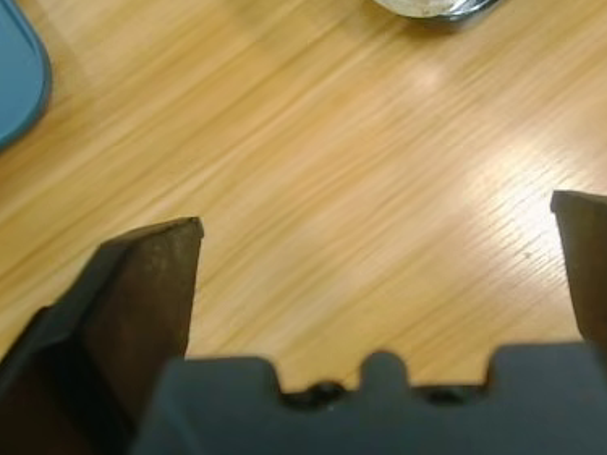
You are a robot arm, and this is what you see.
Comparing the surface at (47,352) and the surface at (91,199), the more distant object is the surface at (91,199).
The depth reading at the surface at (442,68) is 0.233 m.
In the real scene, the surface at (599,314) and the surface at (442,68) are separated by 0.170 m, point to point.
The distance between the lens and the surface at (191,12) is 0.244 m.
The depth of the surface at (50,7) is 0.249 m.
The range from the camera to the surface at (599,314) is 0.092 m.
